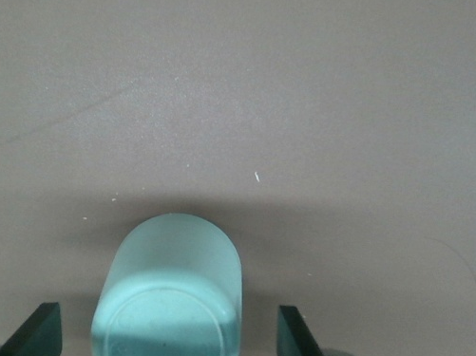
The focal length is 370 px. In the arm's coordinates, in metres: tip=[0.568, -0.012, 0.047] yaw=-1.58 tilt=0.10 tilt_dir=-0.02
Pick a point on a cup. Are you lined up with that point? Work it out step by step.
Cup: at (166, 326)
Going straight down, the gripper lands at: (172, 314)
Offset right in the picture ≈ 0.000 m
Offset up in the picture ≈ 0.010 m (as if seen from straight overhead; perspective puts the point's pixel below the landing spot)
Picture right, in the arm's axes = (cos(yaw), sin(yaw)) = (cos(-1.58), sin(-1.58)) = (-0.009, -1.000)
Picture up, in the arm's axes = (-sin(yaw), cos(yaw)) = (1.000, -0.009)
Move = offset right * picture right + offset up * picture up = 0.000 * (-0.009, -1.000) + 0.010 * (1.000, -0.009) = (0.010, 0.000) m
New position = tip + move = (0.568, -0.012) + (0.010, 0.000) = (0.578, -0.012) m
Distance to move = sqrt(0.010^2 + 0.000^2) = 0.010 m
Lined up (within 0.02 m)? 0.010 < 0.02, so yes
